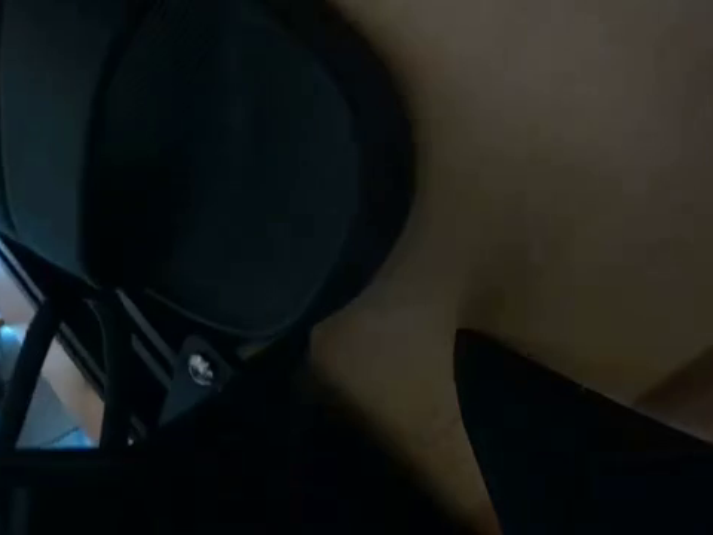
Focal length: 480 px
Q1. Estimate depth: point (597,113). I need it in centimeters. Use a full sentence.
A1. In this image, the depth of point (597,113) is roughly 7.9 centimeters.

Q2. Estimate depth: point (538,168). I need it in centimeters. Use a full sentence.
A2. In this image, the depth of point (538,168) is roughly 8.6 centimeters.

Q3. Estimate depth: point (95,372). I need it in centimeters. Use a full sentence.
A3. In this image, the depth of point (95,372) is roughly 21.3 centimeters.

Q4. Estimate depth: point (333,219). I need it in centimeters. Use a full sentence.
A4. In this image, the depth of point (333,219) is roughly 9.2 centimeters.

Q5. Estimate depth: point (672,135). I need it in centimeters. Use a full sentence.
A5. In this image, the depth of point (672,135) is roughly 7.5 centimeters.

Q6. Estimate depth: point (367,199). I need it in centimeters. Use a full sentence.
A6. In this image, the depth of point (367,199) is roughly 8.9 centimeters.

